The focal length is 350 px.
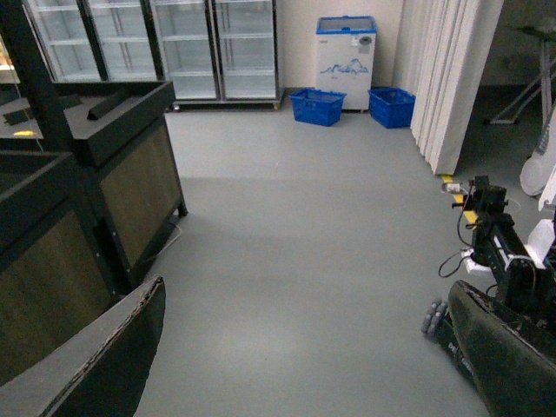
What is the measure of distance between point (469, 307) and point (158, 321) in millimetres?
83

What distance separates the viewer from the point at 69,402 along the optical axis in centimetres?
6.1

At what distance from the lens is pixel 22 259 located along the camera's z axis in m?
0.828

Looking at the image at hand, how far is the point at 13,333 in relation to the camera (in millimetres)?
802

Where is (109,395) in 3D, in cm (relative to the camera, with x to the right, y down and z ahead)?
(-3.6, 3.9, 7.3)

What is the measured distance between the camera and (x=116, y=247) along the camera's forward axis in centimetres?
116.7

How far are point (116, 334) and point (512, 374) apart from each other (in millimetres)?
87

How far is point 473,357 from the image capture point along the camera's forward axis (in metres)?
0.088

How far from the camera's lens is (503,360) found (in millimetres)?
78

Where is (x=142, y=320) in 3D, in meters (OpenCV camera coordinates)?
(-0.033, 0.026, 0.083)

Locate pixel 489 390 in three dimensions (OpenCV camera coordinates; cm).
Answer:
(5.1, 4.3, 8.3)

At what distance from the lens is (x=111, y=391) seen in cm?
7.4

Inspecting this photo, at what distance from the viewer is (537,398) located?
0.070 meters

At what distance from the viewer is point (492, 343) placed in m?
0.082
